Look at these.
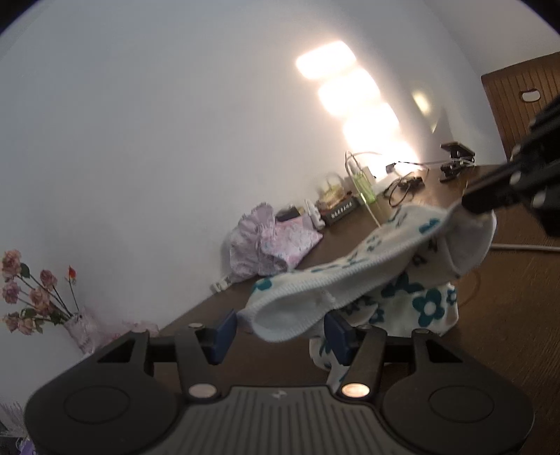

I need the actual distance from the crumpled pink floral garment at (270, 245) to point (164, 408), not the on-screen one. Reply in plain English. distance from the crumpled pink floral garment at (270, 245) to point (164, 408) is roughly 0.551 meters
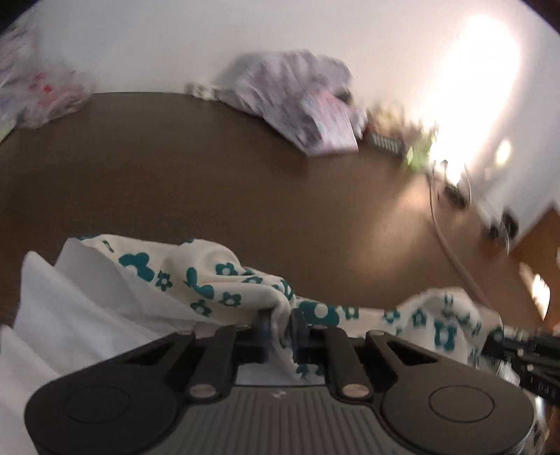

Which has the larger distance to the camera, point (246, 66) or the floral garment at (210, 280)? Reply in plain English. Between point (246, 66) and the floral garment at (210, 280), the greater distance from the camera belongs to point (246, 66).
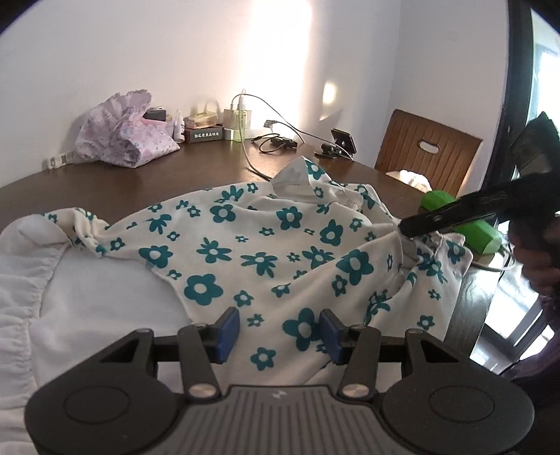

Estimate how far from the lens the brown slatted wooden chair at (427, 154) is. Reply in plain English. The estimated depth of the brown slatted wooden chair at (427, 154) from the camera is 0.799 meters.
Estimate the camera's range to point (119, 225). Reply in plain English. Point (119, 225) has a depth from the camera of 0.220 meters.
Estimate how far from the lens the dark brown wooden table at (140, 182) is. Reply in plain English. The range from the camera to the dark brown wooden table at (140, 182) is 0.368 meters.
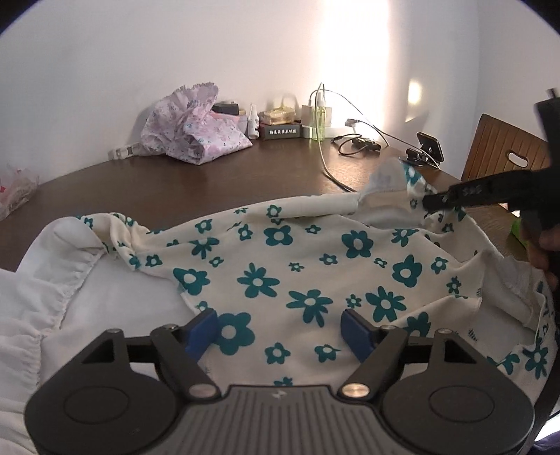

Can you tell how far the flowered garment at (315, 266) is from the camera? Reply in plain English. The flowered garment at (315, 266) has a depth from the camera of 0.206 meters.
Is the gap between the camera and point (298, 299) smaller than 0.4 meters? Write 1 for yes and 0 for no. 1
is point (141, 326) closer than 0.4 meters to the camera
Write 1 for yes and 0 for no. 1
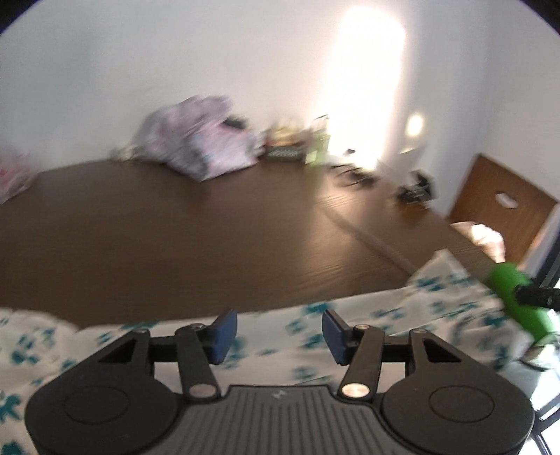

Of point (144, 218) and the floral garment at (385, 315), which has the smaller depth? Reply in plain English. Between point (144, 218) and the floral garment at (385, 315), the one more in the foreground is the floral garment at (385, 315).
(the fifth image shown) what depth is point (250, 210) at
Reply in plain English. The estimated depth of point (250, 210) from the camera is 0.385 meters.
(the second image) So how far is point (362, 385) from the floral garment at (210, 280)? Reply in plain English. A straight line from point (362, 385) to the floral garment at (210, 280) would be 0.101 meters long.
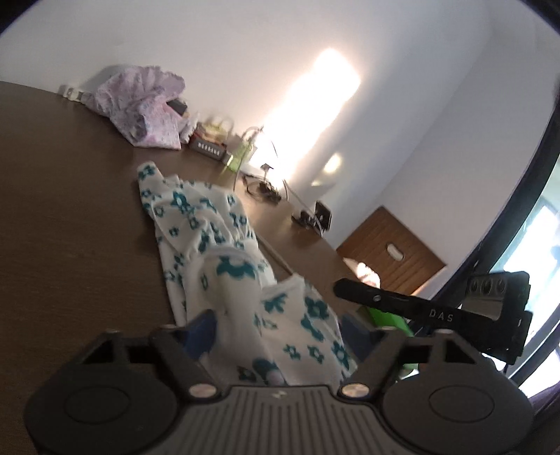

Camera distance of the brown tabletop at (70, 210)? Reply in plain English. Judging by eye, the brown tabletop at (70, 210) is 0.194 meters from the camera.
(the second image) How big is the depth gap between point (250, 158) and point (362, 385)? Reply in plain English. Along the optical axis, point (250, 158) is offset behind point (362, 385) by 0.269 meters.
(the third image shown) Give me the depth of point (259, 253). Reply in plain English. In camera coordinates, point (259, 253) has a depth of 0.230 meters.
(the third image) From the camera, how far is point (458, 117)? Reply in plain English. Looking through the camera, point (458, 117) is about 0.863 meters away.
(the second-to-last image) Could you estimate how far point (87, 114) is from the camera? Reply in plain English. From the lens, point (87, 114) is about 0.489 meters away.
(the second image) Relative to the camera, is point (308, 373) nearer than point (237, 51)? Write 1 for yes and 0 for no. 1
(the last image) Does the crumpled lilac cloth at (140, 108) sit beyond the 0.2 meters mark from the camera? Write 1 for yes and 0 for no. 1
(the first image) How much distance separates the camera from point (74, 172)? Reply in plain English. The distance from the camera to point (74, 172) is 0.685 meters.
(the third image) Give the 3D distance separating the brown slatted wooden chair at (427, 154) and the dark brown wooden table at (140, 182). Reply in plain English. In the real scene, the brown slatted wooden chair at (427, 154) and the dark brown wooden table at (140, 182) are separated by 0.917 meters, point to point.
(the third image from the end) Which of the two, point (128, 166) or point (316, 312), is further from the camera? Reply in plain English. Comparing point (316, 312) and point (128, 166), the more distant object is point (128, 166).
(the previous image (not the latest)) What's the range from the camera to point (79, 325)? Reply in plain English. In camera coordinates, point (79, 325) has a depth of 0.173 meters.
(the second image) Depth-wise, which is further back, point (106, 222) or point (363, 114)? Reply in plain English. Seen from the camera, of point (106, 222) and point (363, 114) the further one is point (363, 114).
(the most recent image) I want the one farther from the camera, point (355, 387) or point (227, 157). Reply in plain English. Given point (355, 387) and point (227, 157), the farther one from the lens is point (227, 157).
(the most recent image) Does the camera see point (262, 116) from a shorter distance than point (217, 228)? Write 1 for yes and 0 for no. 0
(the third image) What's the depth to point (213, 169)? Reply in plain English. The distance between the camera and point (213, 169) comes out to 0.432 meters.
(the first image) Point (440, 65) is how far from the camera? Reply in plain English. Measured from the camera, point (440, 65) is 0.697 meters away.
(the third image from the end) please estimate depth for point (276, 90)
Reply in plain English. The camera sees point (276, 90) at a depth of 0.632 meters.
